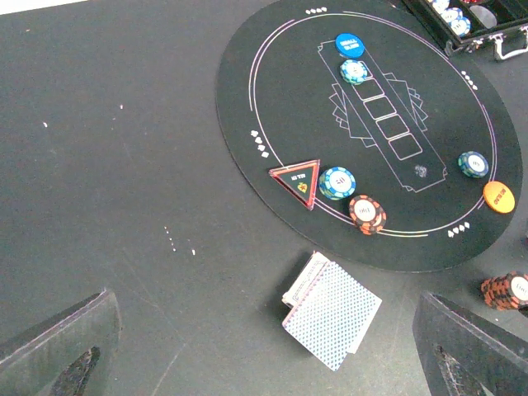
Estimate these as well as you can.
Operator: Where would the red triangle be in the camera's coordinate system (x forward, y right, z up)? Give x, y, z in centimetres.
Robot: (40.4, 4.2, 2.8)
